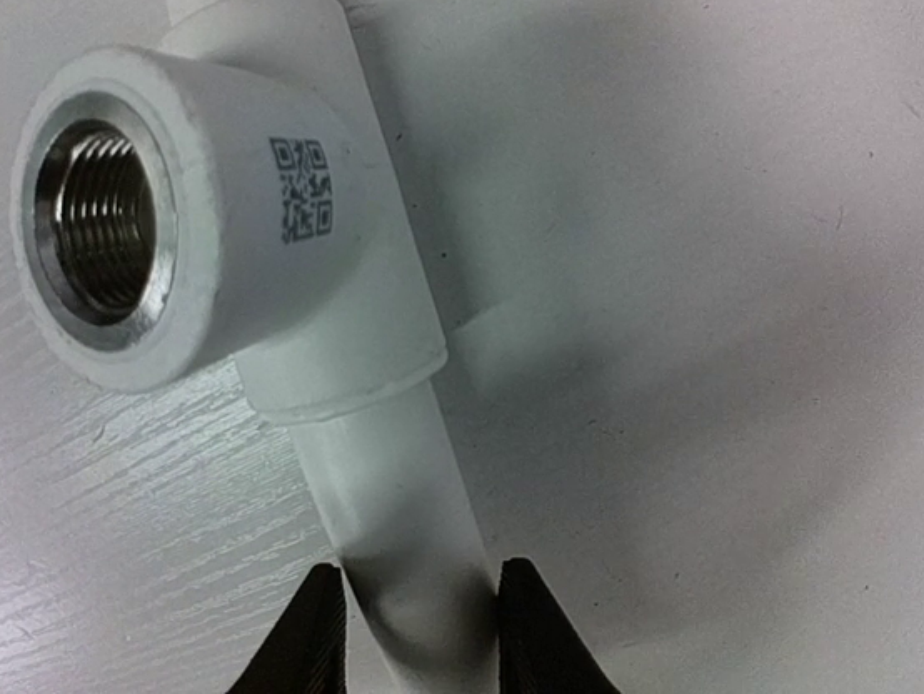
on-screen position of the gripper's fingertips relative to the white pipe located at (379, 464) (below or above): Below.
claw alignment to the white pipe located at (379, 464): Left by 0.9 centimetres, then up by 2.7 centimetres.
